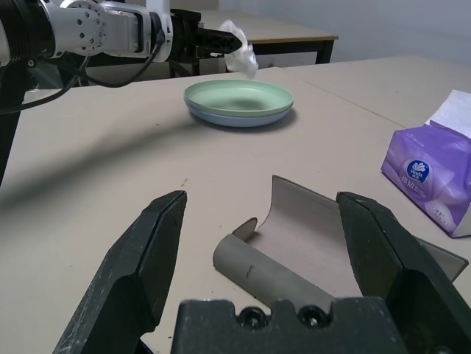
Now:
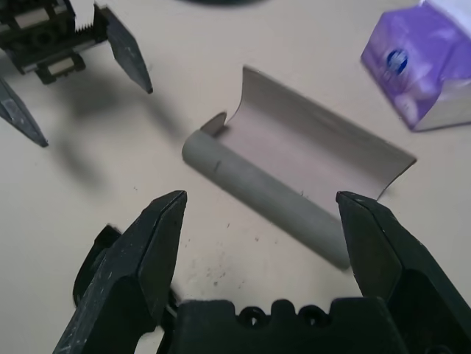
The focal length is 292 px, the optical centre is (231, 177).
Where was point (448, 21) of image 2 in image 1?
[459, 135]
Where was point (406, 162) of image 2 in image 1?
[457, 265]
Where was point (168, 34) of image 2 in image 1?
[203, 154]
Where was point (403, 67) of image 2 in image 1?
[426, 175]
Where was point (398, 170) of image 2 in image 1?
[448, 276]
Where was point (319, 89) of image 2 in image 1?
hidden
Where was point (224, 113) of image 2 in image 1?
[255, 219]
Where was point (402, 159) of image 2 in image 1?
[450, 261]
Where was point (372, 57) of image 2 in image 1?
[393, 169]
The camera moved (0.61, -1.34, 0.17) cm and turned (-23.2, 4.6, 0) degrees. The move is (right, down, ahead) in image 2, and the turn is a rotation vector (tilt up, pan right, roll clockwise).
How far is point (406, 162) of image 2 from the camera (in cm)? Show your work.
In image 1: (457, 265)
Lens distortion: small
Corrected for the turn = (457, 265) rotated by (23.2, -4.6, 0) degrees = (415, 143)
Disparity in y = 143 - 162 = -19 px
Pixels from centre = 143 - 177 = -34 px
Depth = (focal length · move down - pixels from centre · move ahead) / disparity = (292 · (-1.34) - (-34) · 0.17) / (-19) = (-391.28 - (-5.78)) / (-19) = -385.5 / (-19) = 20.3 cm
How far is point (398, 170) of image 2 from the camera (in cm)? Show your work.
In image 1: (448, 276)
Lens distortion: small
Corrected for the turn = (448, 276) rotated by (23.2, -4.6, 0) degrees = (404, 152)
Disparity in y = 152 - 170 = -18 px
Pixels from centre = 152 - 177 = -25 px
Depth = (focal length · move down - pixels from centre · move ahead) / disparity = (292 · (-1.34) - (-25) · 0.17) / (-18) = (-391.28 - (-4.25)) / (-18) = -387.03 / (-18) = 21.5 cm
